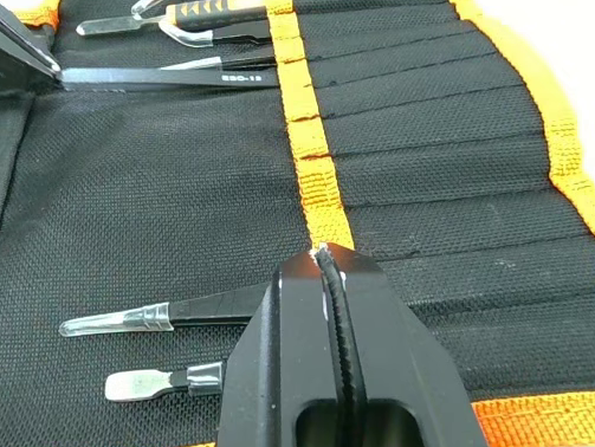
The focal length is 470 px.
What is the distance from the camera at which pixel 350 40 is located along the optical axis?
167 millimetres

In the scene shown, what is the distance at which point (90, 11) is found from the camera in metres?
0.190

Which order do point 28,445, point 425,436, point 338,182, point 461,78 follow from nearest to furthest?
point 425,436 → point 28,445 → point 338,182 → point 461,78

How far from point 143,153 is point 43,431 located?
7.8 cm

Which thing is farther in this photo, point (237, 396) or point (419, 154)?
point (419, 154)

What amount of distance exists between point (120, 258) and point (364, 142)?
0.239 feet

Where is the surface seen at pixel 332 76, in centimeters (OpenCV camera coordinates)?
(1.2, -4.9, 15.5)

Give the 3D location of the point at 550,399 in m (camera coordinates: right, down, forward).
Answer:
(0.051, 0.035, 0.095)

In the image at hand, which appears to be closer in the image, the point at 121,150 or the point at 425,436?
the point at 425,436

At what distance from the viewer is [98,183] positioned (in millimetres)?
131

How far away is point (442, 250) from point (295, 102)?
0.214 ft

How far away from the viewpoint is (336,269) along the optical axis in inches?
3.34

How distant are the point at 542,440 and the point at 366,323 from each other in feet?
0.168

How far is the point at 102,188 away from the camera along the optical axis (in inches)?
5.11

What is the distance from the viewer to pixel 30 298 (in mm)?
110

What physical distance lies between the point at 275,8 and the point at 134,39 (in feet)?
0.182

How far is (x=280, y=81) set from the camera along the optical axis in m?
0.154

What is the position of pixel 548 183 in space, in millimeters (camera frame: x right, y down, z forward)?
(67, -10, 126)

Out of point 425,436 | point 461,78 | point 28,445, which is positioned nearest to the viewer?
point 425,436

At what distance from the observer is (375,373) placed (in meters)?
0.061

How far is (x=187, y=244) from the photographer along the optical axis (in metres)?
0.119

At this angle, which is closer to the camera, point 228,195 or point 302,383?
point 302,383
